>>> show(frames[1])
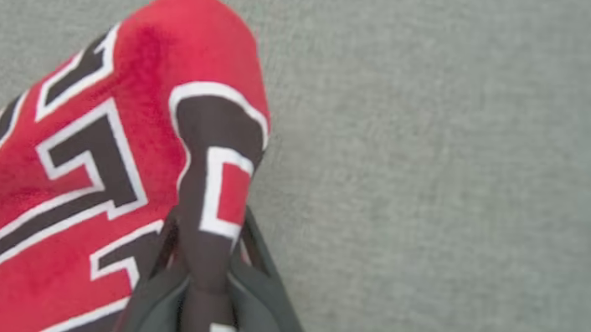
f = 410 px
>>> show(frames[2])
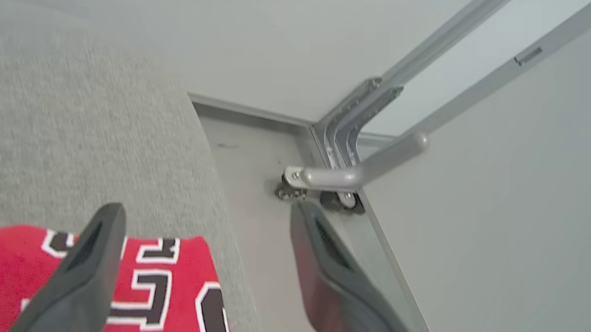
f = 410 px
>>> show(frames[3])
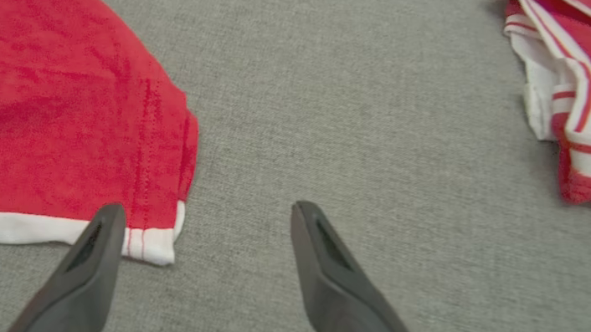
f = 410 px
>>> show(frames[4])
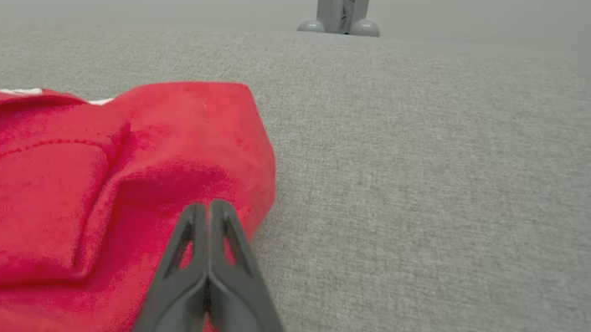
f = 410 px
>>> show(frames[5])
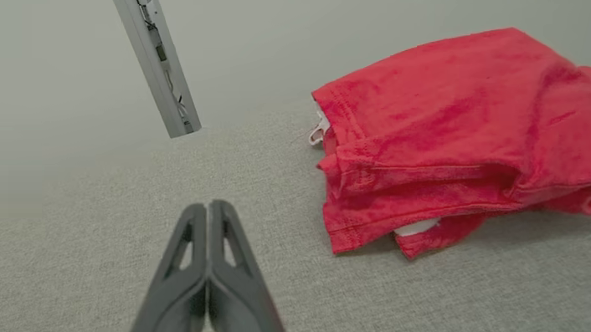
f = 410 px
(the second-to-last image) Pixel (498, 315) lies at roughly 16 centimeters from the camera.
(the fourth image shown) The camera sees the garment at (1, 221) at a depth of 11 centimeters.
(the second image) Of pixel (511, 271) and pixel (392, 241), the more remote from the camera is pixel (392, 241).
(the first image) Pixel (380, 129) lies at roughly 16 centimeters from the camera.
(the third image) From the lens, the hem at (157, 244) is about 15 centimeters away.
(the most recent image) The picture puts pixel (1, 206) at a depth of 42 centimeters.
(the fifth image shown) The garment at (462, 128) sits 26 centimeters from the camera.
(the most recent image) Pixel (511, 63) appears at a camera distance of 30 centimeters.
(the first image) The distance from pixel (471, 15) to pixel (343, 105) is 7 centimeters.
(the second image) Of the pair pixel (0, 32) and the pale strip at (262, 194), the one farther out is the pale strip at (262, 194).
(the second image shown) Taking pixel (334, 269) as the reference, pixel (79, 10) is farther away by 45 centimeters.
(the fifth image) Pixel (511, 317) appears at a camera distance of 22 centimeters.
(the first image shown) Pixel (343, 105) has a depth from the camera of 16 centimeters.
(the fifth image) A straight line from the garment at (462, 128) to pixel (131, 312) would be 23 centimeters long.
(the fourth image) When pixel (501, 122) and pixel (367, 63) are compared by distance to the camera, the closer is pixel (501, 122).
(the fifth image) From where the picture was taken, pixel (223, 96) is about 80 centimeters away.
